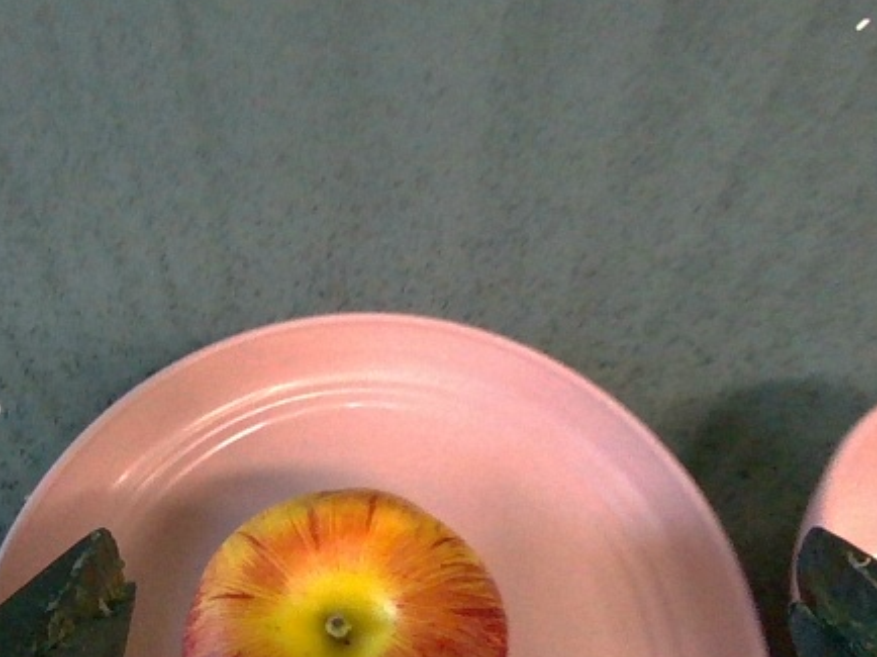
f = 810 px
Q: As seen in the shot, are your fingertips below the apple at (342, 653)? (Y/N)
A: N
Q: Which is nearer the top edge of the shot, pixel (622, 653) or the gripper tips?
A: the gripper tips
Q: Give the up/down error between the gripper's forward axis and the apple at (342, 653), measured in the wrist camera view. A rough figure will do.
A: 6 cm down
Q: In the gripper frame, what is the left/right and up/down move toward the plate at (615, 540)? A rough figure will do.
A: 6 cm to the right, 9 cm down
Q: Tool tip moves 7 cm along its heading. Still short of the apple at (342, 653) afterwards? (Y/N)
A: N
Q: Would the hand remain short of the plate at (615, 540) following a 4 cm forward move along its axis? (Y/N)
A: Y
